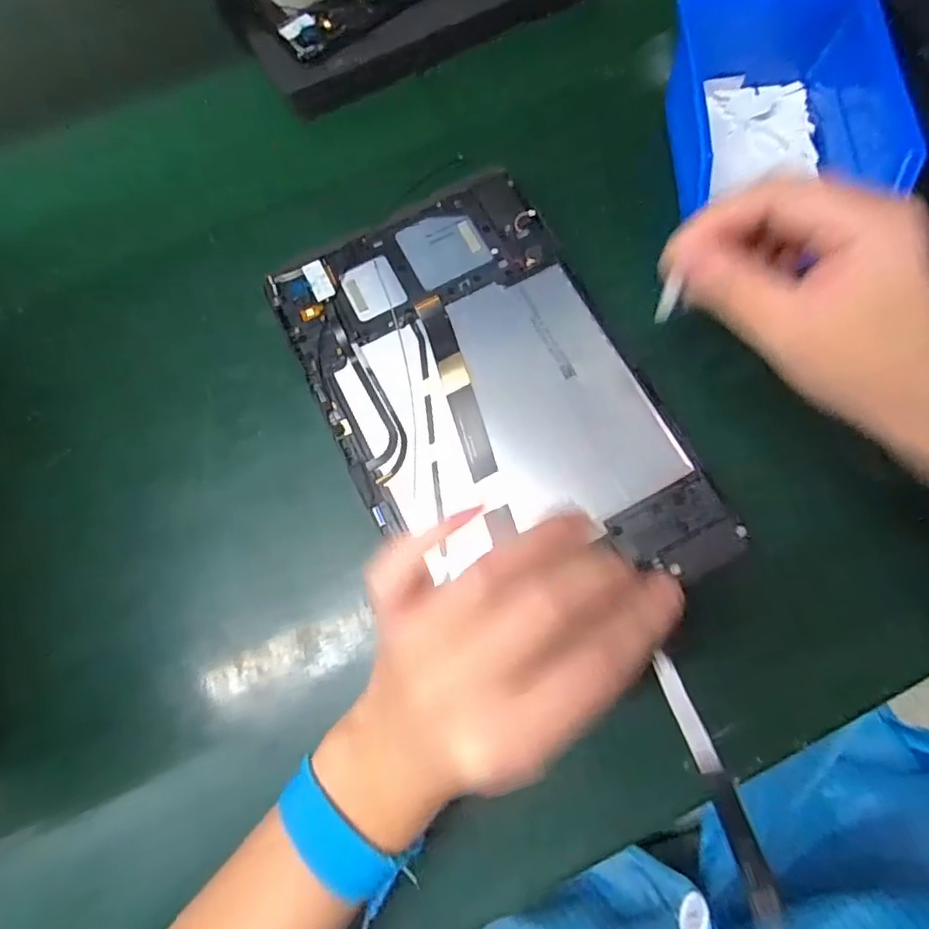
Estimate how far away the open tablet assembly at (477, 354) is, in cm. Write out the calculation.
Edges: (439, 195), (691, 582)
Physical size: about 22.7 cm
Size in pixels = sqrt((691 - 439)^2 + (582 - 195)^2) = 462 px
Focal length: about 590 px
Depth = focal length * physical size / size in pixels = 590 * 22.7 / 462 = 29.0 cm
